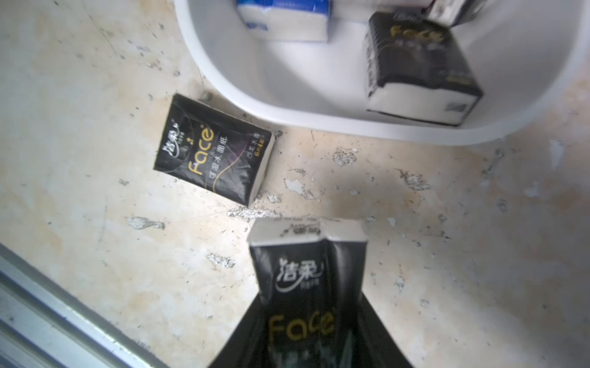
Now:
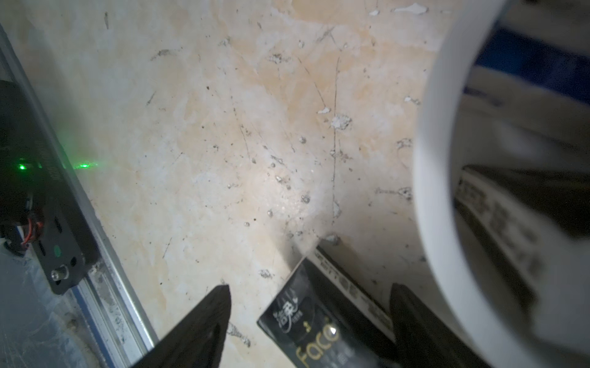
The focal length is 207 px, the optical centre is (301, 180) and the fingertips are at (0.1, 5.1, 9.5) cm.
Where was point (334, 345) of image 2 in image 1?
[212, 142]
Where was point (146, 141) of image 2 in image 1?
out of view
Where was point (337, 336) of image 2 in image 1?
[213, 133]
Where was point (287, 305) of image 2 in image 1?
[170, 133]
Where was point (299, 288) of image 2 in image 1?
[176, 114]
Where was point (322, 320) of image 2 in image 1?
[199, 129]
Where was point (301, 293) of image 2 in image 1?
[179, 117]
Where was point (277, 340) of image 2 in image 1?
[172, 168]
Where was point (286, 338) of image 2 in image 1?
[178, 162]
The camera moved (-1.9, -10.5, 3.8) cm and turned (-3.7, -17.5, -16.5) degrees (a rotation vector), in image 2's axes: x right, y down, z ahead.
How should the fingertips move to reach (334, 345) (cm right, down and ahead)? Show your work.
In image 1: (212, 142)
Lens distortion: small
Without the rotation = (212, 142) rotated by (3.7, 17.5, 16.5) degrees = (294, 117)
Shift in y = 117 - 345 = -228 px
Pixels from centre = 117 - 180 = -63 px
Depth = (focal length * move down - pixels from centre * move ahead) / shift = (207 * (-10.5) - (-63) * 3.8) / (-228) = (-2173.5 - (-239.4)) / (-228) = -1934.1 / (-228) = 8.5 cm
Right of the camera: about 1.3 cm
Down from the camera: about 6.3 cm
From the fingertips = (right, down, depth) - fingertips = (1.3, 6.3, 8.5) - (0.1, 5.1, 9.5) = (1.2, 1.2, -1.0) cm
Is that point where the fingertips would close? yes
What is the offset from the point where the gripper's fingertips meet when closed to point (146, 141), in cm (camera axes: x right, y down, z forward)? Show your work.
In image 1: out of view, so can't triangulate
Estimated depth: about 15.5 cm
Right of the camera: about -11.7 cm
Down from the camera: about -2.7 cm
From the fingertips = (right, down, depth) - fingertips = (-11.7, -2.7, 15.5) - (0.1, 5.1, 9.5) = (-11.8, -7.8, 6.0) cm
Is that point where the fingertips would close? no
